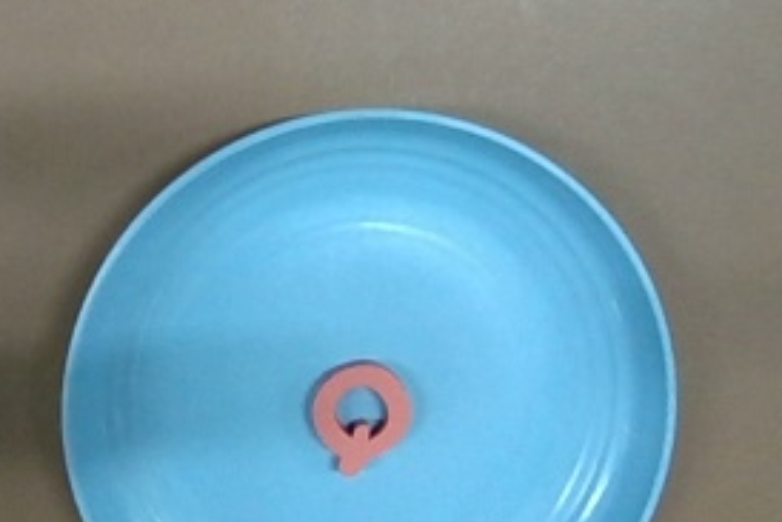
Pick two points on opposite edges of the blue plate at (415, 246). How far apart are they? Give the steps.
True span ~ 19.6 cm
Opposite edges: (64, 406), (674, 406)
Apparent span = 674 - 64 = 610 px
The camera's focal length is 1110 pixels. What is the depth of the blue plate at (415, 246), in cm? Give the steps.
Depth = focal length * true span / apparent span = 1110 * 19.6 / 610 = 35.7 cm
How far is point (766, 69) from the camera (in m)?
0.37
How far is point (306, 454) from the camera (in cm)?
37.1
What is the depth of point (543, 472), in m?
0.37
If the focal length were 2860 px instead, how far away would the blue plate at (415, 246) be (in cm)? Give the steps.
Depth = focal length * true span / apparent span = 2860 * 19.6 / 610 = 91.9 cm
